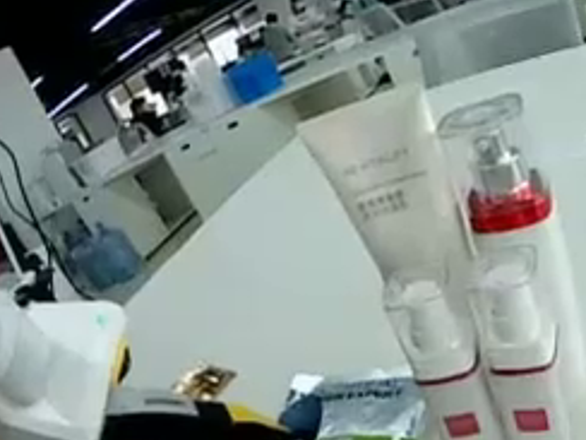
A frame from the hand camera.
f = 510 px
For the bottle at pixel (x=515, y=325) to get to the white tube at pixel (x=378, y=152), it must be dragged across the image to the left.
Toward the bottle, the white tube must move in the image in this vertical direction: down.
